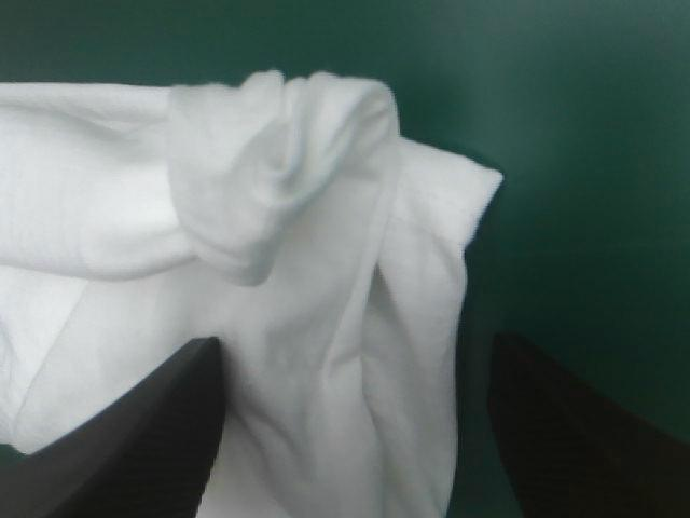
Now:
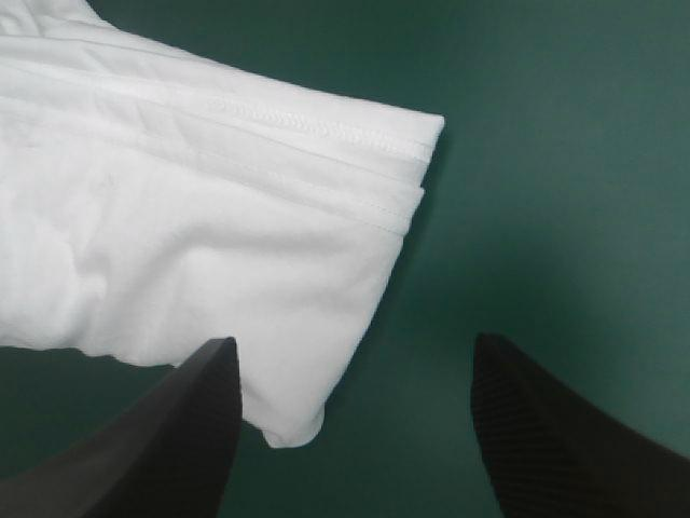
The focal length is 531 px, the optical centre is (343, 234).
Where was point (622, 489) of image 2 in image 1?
on the gripper
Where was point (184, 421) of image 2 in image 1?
on the gripper
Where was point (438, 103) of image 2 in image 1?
out of view
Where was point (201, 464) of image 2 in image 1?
on the gripper
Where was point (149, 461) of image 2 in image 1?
on the gripper
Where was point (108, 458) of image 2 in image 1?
on the gripper
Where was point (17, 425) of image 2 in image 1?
out of view
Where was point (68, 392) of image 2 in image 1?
out of view
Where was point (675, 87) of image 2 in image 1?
out of view
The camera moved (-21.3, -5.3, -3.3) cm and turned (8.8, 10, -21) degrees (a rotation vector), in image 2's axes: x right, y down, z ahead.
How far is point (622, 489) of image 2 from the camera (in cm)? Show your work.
In image 1: it moves with the camera, so can't triangulate
Depth by eye ≈ 6.3 cm
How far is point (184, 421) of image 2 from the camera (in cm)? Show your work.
In image 1: it moves with the camera, so can't triangulate
Depth by eye ≈ 8.8 cm
